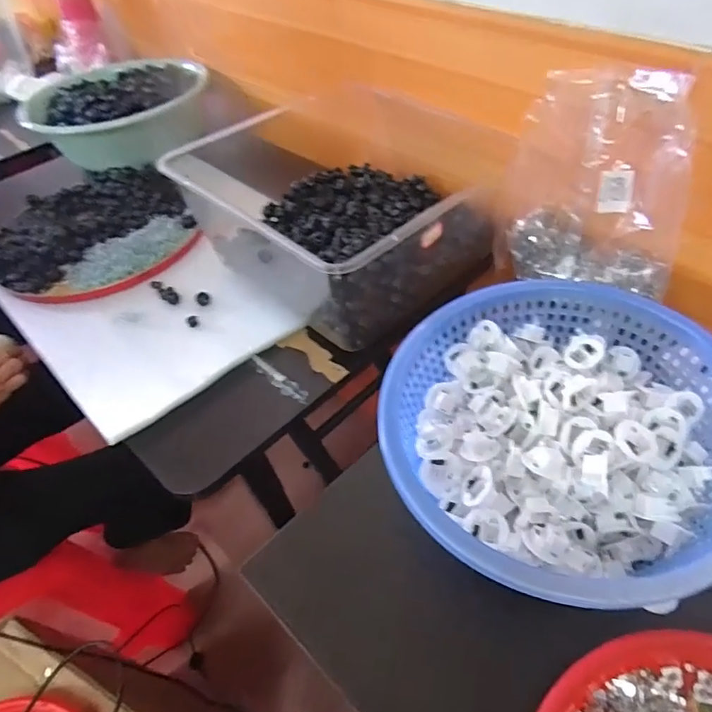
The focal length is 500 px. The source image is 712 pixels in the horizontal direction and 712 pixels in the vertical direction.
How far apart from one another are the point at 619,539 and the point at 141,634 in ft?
3.194

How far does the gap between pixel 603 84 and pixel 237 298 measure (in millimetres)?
460

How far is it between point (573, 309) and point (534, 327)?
0.128 ft

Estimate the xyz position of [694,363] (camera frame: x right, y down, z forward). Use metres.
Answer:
(0.285, 0.006, 0.387)

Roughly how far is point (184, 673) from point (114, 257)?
0.865 m

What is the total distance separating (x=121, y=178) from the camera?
827mm

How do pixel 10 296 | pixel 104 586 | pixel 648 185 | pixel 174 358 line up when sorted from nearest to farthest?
1. pixel 648 185
2. pixel 174 358
3. pixel 10 296
4. pixel 104 586

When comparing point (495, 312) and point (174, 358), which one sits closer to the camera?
point (495, 312)

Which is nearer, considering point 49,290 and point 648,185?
point 648,185

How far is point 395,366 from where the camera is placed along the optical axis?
15.75 inches

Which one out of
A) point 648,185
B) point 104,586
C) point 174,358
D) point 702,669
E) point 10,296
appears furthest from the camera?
point 104,586

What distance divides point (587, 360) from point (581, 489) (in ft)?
0.405

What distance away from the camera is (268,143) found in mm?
949

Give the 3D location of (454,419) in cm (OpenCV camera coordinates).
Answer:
(8.6, 5.6, 41.3)

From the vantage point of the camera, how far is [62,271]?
28.29 inches

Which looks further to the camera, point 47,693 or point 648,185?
point 47,693

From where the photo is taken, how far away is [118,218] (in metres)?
0.770

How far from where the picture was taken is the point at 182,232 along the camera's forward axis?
2.422 feet

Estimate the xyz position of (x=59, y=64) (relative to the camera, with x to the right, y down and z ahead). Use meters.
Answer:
(-0.586, -0.581, 1.127)

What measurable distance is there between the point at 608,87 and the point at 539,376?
0.281 meters

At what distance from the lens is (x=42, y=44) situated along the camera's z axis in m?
1.341

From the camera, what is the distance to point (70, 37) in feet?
3.636

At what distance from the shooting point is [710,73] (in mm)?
400
